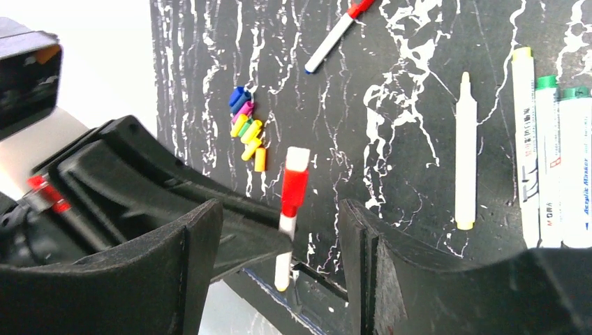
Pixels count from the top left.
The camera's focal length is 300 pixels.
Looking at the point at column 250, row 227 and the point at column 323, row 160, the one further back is the point at column 323, row 160.
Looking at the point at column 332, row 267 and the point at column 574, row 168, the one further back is the point at column 332, row 267.
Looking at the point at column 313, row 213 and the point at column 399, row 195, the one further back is the point at column 313, row 213.
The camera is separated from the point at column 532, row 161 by 18.6 cm.
